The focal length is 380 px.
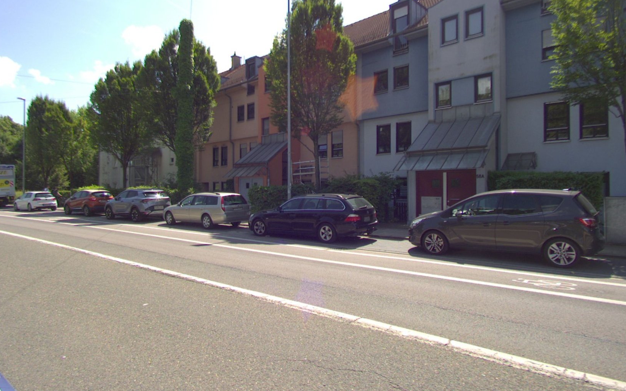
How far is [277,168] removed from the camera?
22.3m

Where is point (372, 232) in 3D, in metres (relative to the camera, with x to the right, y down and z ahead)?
(1.80, 1.11, 11.91)

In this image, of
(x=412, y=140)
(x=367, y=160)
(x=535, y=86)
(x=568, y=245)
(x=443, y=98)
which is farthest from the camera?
(x=367, y=160)

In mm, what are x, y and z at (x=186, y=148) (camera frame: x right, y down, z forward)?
(-7798, -2812, 23046)

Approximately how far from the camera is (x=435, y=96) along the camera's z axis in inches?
673

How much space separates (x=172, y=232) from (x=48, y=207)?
18940 millimetres

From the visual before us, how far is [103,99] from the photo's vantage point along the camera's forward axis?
1060 inches

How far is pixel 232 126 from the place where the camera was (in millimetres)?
27889

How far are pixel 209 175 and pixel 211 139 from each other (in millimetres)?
2867

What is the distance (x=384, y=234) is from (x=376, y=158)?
25.5 ft

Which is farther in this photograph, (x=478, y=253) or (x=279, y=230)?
(x=279, y=230)

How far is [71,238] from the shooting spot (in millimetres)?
11112

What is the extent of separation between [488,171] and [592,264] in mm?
6110

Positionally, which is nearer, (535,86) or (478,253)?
(478,253)

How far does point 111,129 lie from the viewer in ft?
87.9

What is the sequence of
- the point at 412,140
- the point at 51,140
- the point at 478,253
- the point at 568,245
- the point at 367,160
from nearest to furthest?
the point at 568,245, the point at 478,253, the point at 412,140, the point at 367,160, the point at 51,140

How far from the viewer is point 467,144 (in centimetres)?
1442

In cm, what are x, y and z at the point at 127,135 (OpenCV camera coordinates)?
(-1386, -436, 2764)

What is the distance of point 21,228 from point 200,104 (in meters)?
12.5

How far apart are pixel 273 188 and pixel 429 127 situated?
7440 millimetres

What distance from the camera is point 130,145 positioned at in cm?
2880

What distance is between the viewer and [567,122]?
14814 mm

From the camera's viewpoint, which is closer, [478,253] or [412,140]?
[478,253]
